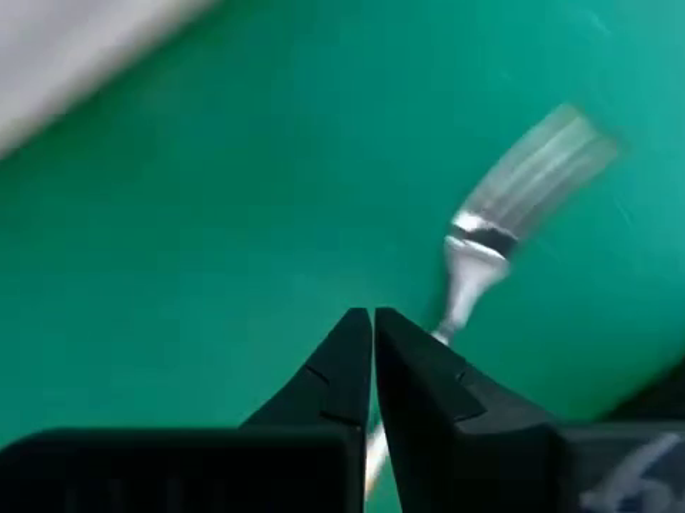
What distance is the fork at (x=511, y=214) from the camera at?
I'd estimate 155mm.
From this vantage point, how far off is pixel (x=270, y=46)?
It's 131mm away.
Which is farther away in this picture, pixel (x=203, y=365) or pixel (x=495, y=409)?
It would be pixel (x=203, y=365).
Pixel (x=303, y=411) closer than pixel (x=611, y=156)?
Yes
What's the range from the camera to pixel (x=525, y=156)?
150mm.
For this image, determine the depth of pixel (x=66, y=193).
The depth is 134mm.
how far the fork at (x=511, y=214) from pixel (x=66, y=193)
About 138mm, straight-line.
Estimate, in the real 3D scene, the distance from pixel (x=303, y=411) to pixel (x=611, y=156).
Looks like 142mm.
